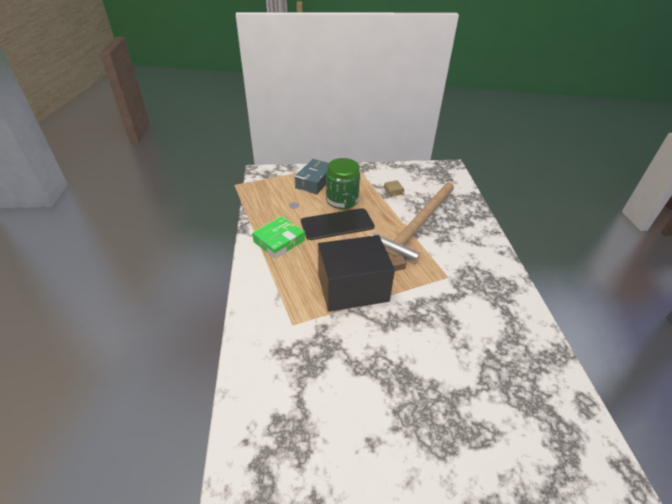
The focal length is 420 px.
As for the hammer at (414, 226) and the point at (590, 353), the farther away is the point at (590, 353).
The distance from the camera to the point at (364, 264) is 0.75 metres.
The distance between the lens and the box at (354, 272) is 0.73 metres.
